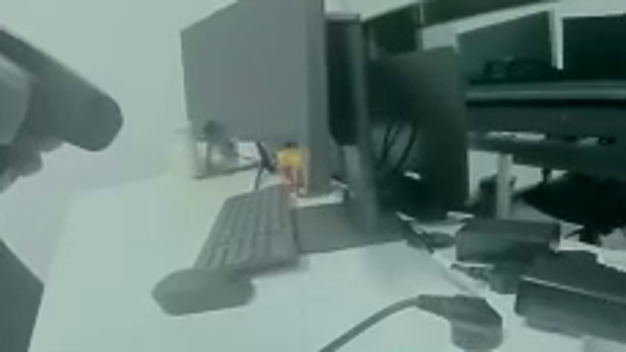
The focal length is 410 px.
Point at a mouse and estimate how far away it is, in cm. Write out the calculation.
Position in the image: (188, 292)
Edges: (152, 292), (253, 292)
Size in the image = 253 - 152 = 101 px
Actual size: about 10.8 cm
Distance from the camera = focal length * actual size / size in the image = 410 * 10.8 / 101 = 43.8 cm
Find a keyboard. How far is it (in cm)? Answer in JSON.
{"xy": [248, 240], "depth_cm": 55.3}
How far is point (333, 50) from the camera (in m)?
0.528
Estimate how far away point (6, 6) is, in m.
1.355
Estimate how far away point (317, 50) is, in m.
0.324
